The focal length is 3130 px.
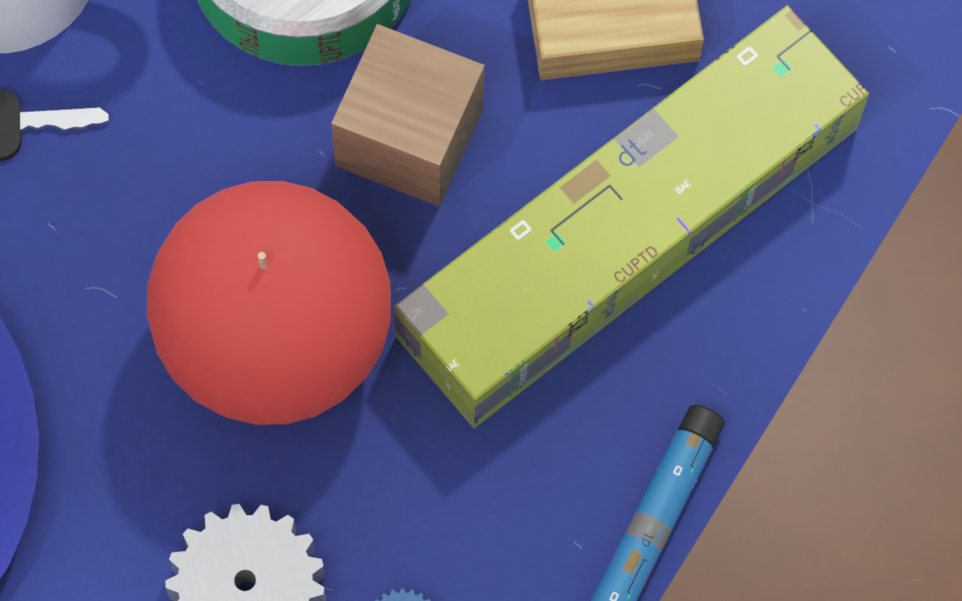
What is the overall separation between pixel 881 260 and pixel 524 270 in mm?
827

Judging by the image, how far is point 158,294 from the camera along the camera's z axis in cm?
105.3

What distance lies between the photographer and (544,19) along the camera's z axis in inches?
44.37

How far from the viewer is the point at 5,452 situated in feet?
3.54

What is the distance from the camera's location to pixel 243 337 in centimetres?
103.5

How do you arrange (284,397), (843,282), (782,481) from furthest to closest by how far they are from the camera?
(782,481), (843,282), (284,397)

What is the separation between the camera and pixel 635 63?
1139mm

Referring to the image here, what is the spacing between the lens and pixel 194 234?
1048 mm

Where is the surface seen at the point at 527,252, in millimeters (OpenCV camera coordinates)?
(16, -17, 1083)

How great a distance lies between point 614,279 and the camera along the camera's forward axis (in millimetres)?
1080

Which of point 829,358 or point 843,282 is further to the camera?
point 829,358

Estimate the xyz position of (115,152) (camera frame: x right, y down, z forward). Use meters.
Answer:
(-0.132, -0.054, 1.132)

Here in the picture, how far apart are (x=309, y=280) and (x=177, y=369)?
5.7 centimetres

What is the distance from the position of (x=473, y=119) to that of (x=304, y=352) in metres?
0.13

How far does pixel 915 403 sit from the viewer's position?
72.75 inches

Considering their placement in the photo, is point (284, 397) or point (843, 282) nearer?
point (284, 397)

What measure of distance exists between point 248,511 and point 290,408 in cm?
5.5
